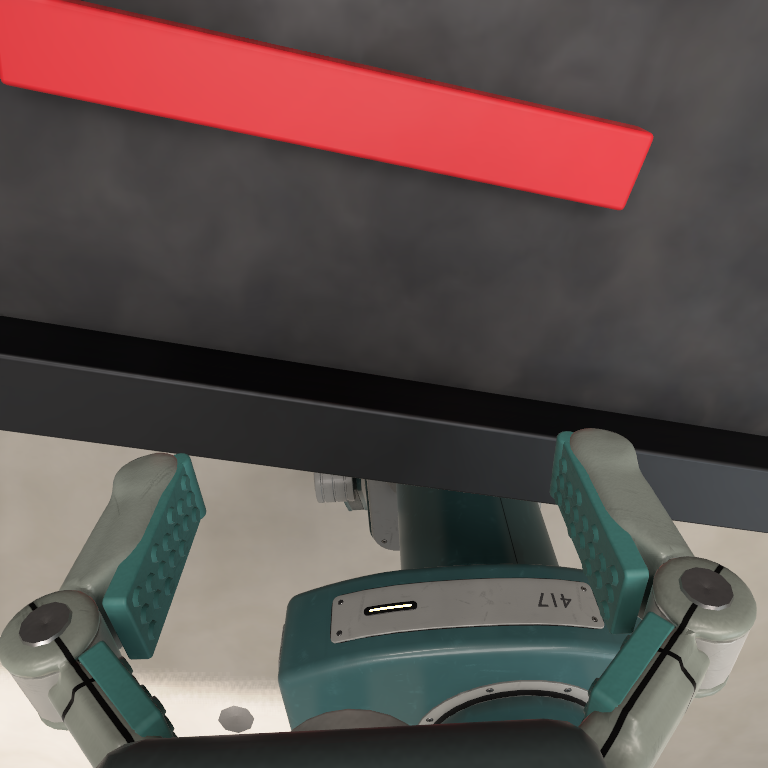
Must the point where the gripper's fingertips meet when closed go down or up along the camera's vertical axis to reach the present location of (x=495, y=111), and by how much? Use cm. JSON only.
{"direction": "up", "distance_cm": 11.0}

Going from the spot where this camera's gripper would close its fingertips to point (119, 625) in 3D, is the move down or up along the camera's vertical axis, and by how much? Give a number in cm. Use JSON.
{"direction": "down", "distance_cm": 1.9}

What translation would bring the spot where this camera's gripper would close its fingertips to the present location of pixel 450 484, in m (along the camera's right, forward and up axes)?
(0.033, 0.157, -0.030)

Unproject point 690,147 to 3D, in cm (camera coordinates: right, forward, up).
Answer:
(11.6, 22.5, 8.9)

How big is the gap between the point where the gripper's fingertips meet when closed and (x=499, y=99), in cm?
14.6

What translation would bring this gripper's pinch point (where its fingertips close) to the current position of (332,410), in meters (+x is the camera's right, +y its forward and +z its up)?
(-0.020, 0.132, 0.006)

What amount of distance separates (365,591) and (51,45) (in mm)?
407

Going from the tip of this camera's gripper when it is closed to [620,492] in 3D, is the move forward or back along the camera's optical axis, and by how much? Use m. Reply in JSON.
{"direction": "back", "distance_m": 0.021}

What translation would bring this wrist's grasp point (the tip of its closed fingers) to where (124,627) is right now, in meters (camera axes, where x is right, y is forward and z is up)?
(-0.037, -0.029, -0.020)

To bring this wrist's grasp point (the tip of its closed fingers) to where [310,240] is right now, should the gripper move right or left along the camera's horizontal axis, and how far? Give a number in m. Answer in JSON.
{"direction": "left", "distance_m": 0.028}

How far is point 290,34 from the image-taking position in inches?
7.93

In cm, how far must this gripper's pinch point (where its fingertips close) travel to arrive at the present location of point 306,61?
14.4

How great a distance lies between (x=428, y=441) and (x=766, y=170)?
170 mm

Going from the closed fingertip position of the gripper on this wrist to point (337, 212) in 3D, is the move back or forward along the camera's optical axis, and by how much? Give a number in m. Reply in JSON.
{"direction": "forward", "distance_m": 0.116}

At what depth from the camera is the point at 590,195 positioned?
8.62 inches

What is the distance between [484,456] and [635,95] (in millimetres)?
153

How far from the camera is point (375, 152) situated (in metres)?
0.209

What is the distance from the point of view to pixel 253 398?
247 millimetres

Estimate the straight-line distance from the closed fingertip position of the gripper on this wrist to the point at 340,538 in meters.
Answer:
1.500

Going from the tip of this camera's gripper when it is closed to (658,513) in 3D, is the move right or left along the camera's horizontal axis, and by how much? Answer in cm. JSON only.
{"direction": "right", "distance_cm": 4.6}
